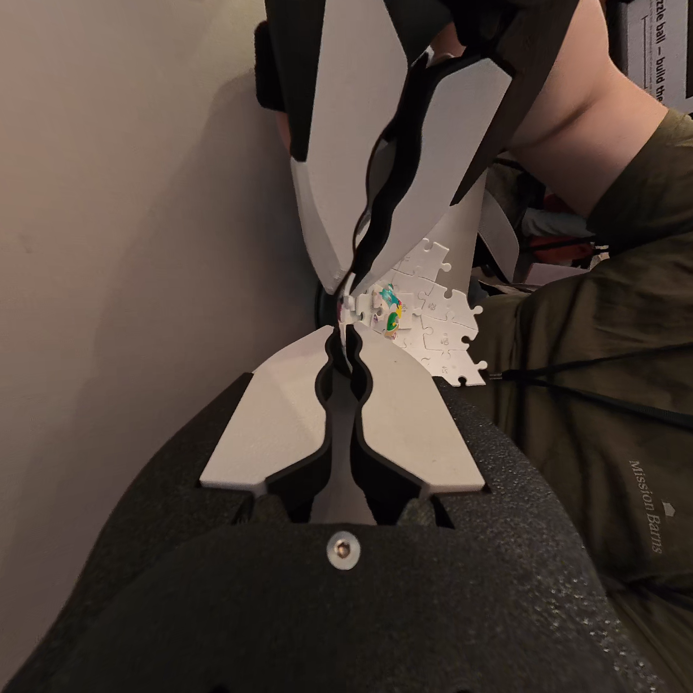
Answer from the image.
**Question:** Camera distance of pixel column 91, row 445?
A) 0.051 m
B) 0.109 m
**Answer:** B

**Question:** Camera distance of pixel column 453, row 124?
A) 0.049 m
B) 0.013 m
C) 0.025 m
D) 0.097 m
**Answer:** D

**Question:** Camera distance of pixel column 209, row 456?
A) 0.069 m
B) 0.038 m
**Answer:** A

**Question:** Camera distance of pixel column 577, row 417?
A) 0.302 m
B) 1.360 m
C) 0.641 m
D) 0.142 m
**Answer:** A

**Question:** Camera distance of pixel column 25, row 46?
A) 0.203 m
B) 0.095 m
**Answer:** B

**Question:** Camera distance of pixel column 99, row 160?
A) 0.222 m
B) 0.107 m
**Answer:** B

